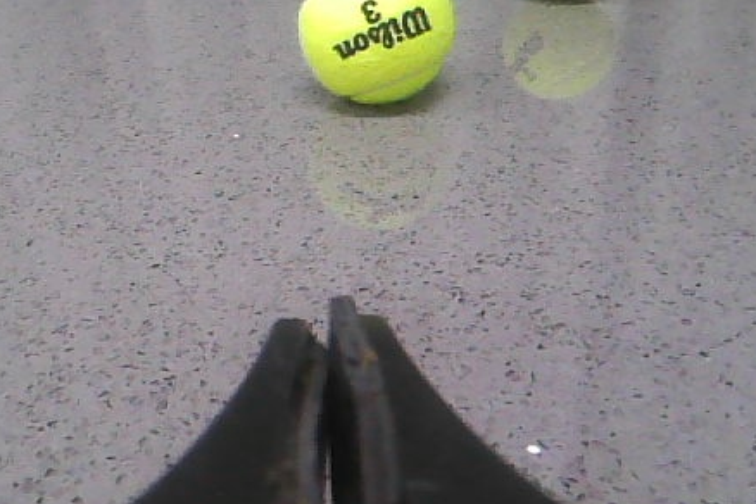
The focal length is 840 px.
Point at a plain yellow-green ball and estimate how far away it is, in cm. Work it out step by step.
Position in the image: (378, 25)
Endpoints: (299, 24), (454, 24)
Apparent size = 454 − 299 = 155 px
Physical size ≈ 6.6 cm
Depth = focal length × physical size / apparent size = 840 × 6.6 / 155 = 35.8 cm
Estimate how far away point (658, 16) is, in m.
0.470
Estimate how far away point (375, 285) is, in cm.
25.4
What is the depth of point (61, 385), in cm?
22.0
